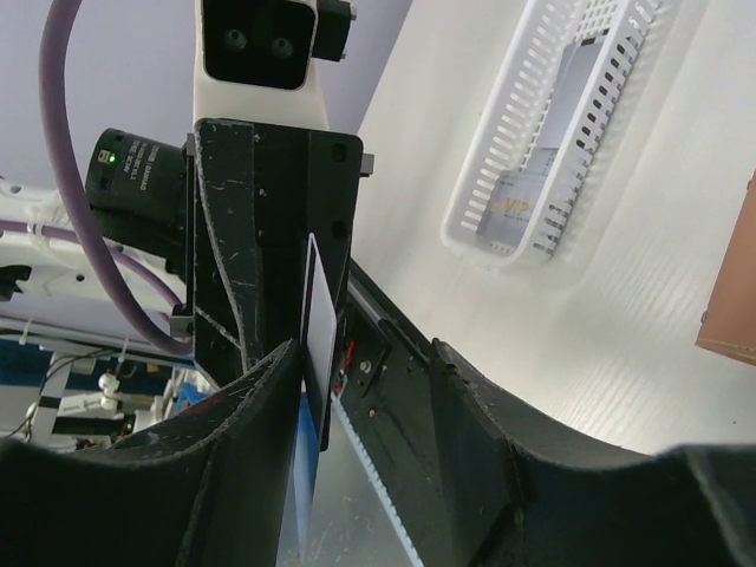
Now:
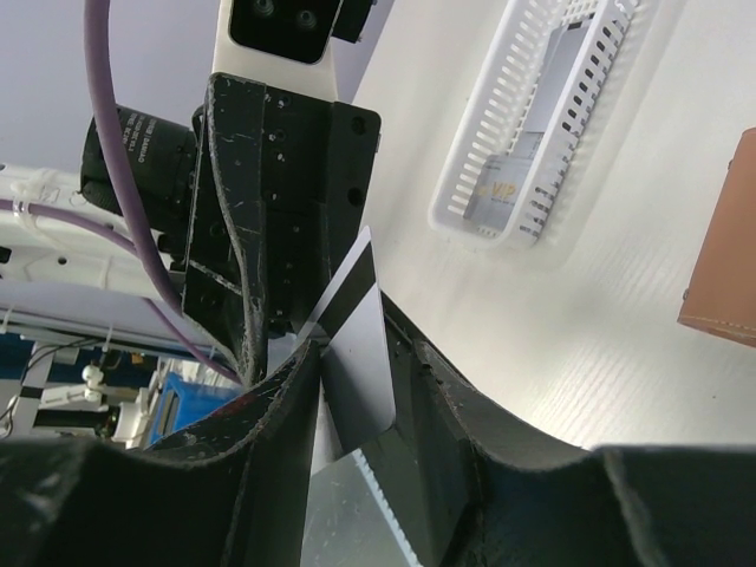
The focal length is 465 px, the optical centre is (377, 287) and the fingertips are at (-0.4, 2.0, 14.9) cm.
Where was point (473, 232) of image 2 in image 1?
[486, 248]
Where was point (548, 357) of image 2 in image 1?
[564, 376]
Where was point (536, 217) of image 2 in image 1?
[550, 235]
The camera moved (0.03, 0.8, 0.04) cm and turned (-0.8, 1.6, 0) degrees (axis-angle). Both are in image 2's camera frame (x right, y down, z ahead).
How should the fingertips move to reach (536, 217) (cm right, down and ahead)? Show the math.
Match in image 1: (550, 235)
Lens distortion: small, but the point shifts too little to triangulate reliably
Estimated depth ≈ 34.1 cm
Right of the camera = (x - centre x) · depth / focal length = (536 - 377) · 34.1 / 465 = 11.7 cm
Down from the camera = (y - centre y) · depth / focal length = (217 - 287) · 34.1 / 465 = -5.1 cm
From the fingertips = (right, down, depth) - fingertips = (11.7, -5.1, 34.1) - (-0.4, 2.0, 14.9) = (12.1, -7.1, 19.2) cm
Between the fingers? no
